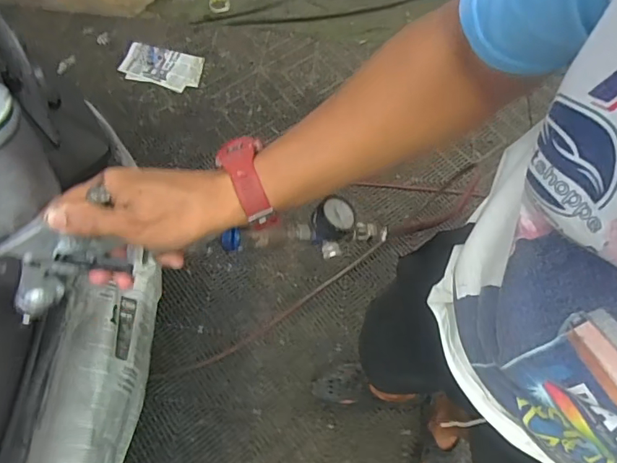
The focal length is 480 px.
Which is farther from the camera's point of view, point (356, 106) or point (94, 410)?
point (94, 410)

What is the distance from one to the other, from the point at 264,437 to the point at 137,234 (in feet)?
3.531

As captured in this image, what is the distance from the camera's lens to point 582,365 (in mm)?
313

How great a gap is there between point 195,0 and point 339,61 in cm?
70.9

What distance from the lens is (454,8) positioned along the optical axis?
355 mm

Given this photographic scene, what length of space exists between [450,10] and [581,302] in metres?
0.224

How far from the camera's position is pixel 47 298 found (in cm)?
41.1

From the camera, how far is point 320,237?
494 mm

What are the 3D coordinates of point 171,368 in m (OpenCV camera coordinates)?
(-0.376, 0.377, 1.333)

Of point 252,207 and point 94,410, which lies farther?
point 94,410

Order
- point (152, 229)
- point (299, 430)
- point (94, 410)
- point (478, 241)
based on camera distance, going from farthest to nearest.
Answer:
point (299, 430) → point (94, 410) → point (478, 241) → point (152, 229)

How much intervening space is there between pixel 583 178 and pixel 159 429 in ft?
4.210

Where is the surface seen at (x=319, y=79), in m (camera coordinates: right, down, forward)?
(0.044, -0.595, 1.900)

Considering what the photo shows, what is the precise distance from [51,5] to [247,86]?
3.048 ft

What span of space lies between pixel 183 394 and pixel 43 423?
675 mm

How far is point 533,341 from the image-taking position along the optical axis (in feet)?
1.119

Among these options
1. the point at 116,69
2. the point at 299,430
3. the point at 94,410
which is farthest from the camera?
the point at 116,69

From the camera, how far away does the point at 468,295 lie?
0.447 meters

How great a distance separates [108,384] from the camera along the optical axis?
2.500 feet

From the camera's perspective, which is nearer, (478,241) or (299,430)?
(478,241)

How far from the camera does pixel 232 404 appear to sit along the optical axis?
132.6 centimetres

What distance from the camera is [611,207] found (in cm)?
25.5

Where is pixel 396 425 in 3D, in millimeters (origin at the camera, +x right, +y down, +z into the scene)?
(237, 524, 1311)
